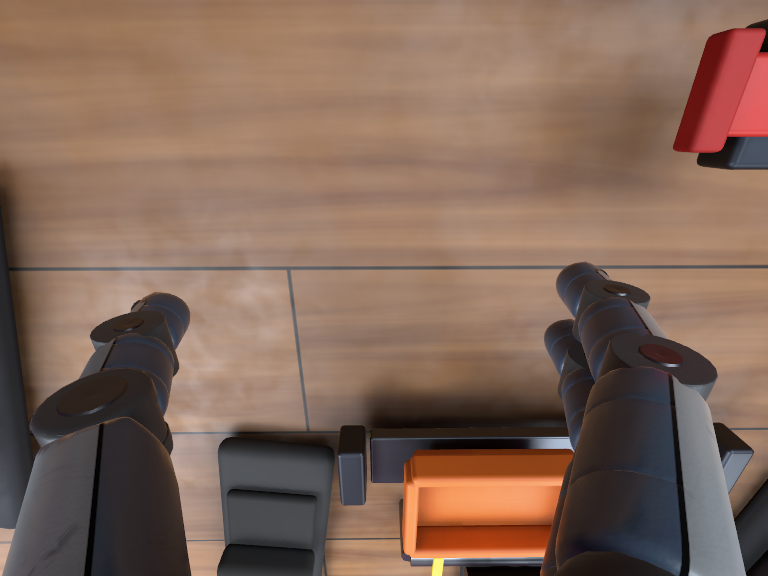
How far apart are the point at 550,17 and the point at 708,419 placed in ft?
0.619

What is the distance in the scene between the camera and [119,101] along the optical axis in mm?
179

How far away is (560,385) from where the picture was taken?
115 millimetres

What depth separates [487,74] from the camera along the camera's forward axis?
0.576 feet

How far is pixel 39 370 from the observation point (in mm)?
249

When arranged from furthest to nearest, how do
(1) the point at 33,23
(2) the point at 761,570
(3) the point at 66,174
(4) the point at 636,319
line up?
(2) the point at 761,570 → (3) the point at 66,174 → (1) the point at 33,23 → (4) the point at 636,319

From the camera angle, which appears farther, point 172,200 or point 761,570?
point 761,570

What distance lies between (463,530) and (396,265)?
183 millimetres

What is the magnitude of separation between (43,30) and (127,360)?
0.628ft

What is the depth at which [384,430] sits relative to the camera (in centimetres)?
24.2

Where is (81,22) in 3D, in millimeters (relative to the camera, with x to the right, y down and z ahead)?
(-144, -127, 165)

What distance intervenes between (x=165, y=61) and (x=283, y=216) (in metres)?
0.092

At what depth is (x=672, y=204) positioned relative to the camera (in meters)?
0.204

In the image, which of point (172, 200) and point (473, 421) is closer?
point (172, 200)

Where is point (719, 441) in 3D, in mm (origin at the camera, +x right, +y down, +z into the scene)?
(224, 103, 231)

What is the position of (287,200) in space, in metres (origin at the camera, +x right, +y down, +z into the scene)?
(-0.056, -0.051, 0.201)

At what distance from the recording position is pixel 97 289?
8.77 inches

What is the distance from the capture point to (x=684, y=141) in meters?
0.123

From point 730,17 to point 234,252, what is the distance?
0.285 metres

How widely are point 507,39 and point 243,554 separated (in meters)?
0.398

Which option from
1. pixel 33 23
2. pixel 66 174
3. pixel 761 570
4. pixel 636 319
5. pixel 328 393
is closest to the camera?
pixel 636 319

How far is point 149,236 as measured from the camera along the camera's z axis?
0.209 m
